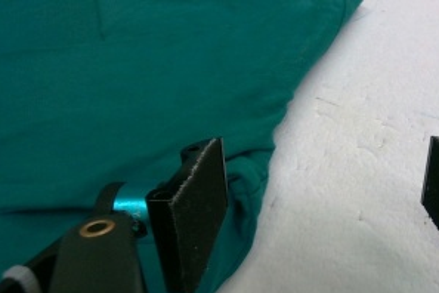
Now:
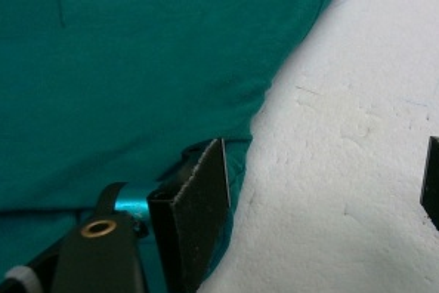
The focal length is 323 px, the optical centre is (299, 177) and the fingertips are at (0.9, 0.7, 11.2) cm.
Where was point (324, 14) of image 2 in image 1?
[344, 28]
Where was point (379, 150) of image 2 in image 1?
[393, 160]
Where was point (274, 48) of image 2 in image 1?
[297, 61]
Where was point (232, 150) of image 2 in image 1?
[256, 158]
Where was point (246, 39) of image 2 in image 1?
[270, 51]
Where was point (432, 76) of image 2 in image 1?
out of view
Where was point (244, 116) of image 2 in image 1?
[269, 126]
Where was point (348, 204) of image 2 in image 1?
[362, 211]
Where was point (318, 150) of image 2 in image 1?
[336, 158]
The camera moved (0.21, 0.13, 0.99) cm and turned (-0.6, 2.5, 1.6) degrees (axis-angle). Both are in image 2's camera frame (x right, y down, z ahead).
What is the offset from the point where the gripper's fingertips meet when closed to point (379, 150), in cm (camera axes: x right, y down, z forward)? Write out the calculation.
In image 1: (393, 160)
Lens distortion: small
Without the rotation = (393, 160) rotated by (0.6, -2.5, -1.6) degrees = (377, 154)
Shift in y = 154 - 150 = 4 px, too small to triangulate
Estimated depth ≈ 14.2 cm
Right of the camera = (x - centre x) × depth / focal length = (379 - 299) × 14.2 / 323 = 3.5 cm
Down from the camera = (y - centre y) × depth / focal length = (150 - 177) × 14.2 / 323 = -1.2 cm
From the fingertips = (right, down, depth) - fingertips = (3.5, -1.2, 14.2) - (0.9, 0.7, 11.2) = (2.6, -1.9, 3.0) cm
If I closed now, would that point be between the fingertips? no
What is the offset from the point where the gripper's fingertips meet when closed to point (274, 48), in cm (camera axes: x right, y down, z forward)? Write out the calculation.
In image 1: (297, 61)
Lens distortion: small
Without the rotation = (297, 61) rotated by (0.6, -2.5, -1.6) degrees = (280, 57)
Shift in y = 57 - 48 = 9 px, too small to triangulate
Estimated depth ≈ 18.9 cm
Right of the camera = (x - centre x) × depth / focal length = (274 - 299) × 18.9 / 323 = -1.5 cm
Down from the camera = (y - centre y) × depth / focal length = (48 - 177) × 18.9 / 323 = -7.5 cm
From the fingertips = (right, down, depth) - fingertips = (-1.5, -7.5, 18.9) - (0.9, 0.7, 11.2) = (-2.4, -8.2, 7.7) cm
If I closed now, would that point be between the fingertips? no
